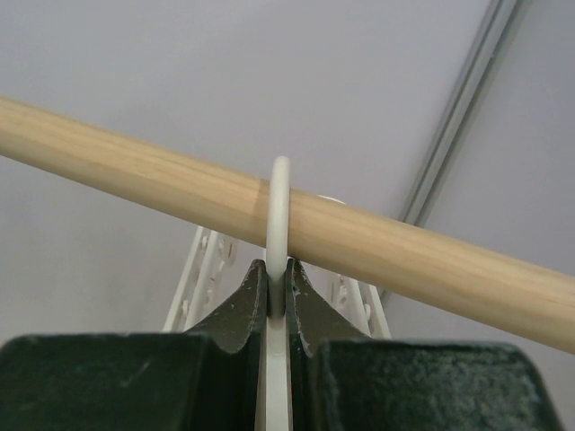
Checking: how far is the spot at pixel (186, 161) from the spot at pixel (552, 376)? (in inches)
16.0 inches
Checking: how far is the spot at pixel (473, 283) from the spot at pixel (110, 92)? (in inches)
17.2 inches
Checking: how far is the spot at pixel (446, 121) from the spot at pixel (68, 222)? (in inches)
22.1 inches
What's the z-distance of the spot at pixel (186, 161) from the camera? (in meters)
0.137 meters
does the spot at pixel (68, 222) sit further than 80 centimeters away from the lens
No
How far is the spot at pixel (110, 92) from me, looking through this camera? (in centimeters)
41.4 centimeters
